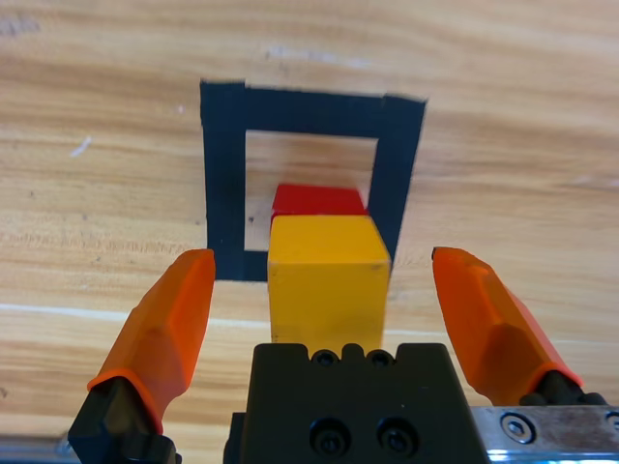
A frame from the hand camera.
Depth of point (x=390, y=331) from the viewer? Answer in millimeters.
It's 228mm away.
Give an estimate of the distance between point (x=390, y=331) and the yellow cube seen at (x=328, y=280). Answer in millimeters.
That's roughly 127mm.
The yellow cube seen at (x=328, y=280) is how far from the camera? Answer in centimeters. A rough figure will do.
The yellow cube seen at (x=328, y=280) sits about 12cm away.
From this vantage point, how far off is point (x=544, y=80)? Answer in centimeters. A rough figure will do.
Maybe 17cm.
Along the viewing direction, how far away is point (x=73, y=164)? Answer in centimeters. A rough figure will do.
I'd estimate 18cm.
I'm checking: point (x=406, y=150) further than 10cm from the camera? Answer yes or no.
yes
